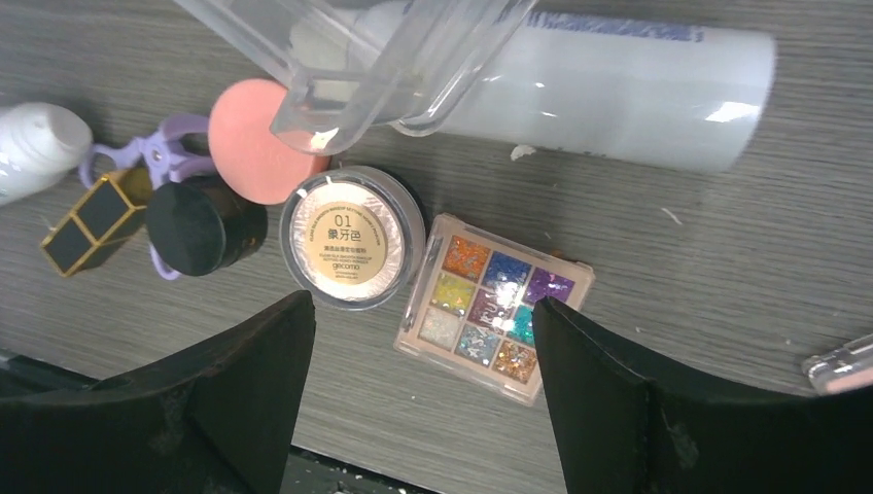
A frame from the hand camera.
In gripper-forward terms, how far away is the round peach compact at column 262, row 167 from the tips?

Approximately 7.6cm.

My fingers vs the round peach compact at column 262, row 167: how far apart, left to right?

Left by 7.3cm.

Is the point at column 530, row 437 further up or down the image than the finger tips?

Down.

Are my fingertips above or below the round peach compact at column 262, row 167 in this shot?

Below.

